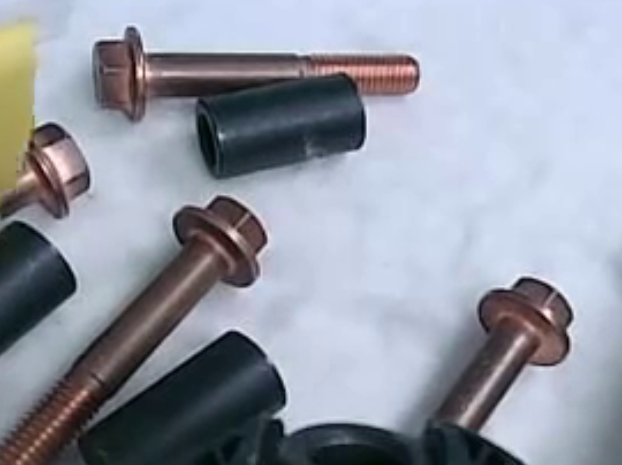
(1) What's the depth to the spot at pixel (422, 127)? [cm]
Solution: 25.1
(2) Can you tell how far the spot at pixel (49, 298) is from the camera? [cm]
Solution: 19.8
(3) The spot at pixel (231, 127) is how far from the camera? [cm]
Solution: 22.2
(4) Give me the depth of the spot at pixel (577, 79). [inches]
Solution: 10.6
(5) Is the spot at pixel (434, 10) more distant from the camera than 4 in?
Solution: yes
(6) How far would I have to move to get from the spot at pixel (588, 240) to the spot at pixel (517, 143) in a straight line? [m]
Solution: 0.031
